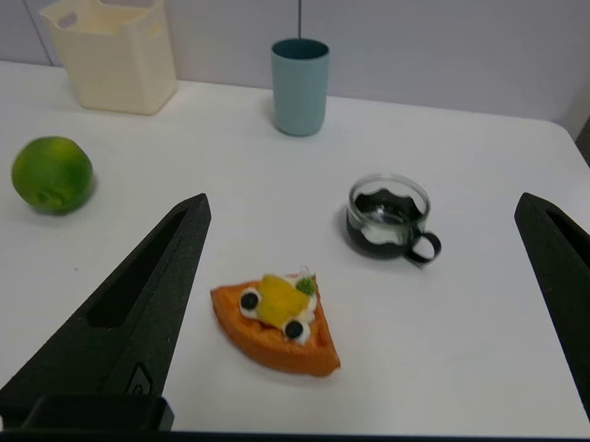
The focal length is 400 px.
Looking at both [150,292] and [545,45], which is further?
[545,45]

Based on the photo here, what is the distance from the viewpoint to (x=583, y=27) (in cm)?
48.0

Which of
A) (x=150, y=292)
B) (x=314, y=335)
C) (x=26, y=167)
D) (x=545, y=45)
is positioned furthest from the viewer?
(x=545, y=45)

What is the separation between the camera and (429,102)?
0.590 metres

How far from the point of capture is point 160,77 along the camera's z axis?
1.856ft

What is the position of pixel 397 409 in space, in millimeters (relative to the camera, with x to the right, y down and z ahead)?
(74, 135, 277)

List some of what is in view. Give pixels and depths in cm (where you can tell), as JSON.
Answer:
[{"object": "glass cup", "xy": [388, 216]}, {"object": "waffle", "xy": [278, 326], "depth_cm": 28.0}]

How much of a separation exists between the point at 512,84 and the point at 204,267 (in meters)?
0.491

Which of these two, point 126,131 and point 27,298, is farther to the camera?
point 126,131

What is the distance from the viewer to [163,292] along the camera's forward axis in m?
0.088

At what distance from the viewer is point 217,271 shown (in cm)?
37.0

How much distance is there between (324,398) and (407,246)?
152mm

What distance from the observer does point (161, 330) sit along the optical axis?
86 millimetres

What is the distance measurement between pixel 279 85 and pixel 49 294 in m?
0.326

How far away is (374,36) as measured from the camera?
21.30 inches

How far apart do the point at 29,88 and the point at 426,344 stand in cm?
63.8

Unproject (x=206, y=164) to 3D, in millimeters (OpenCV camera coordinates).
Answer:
(-105, -67, 487)

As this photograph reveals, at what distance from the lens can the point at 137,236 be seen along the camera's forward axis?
15.77 inches
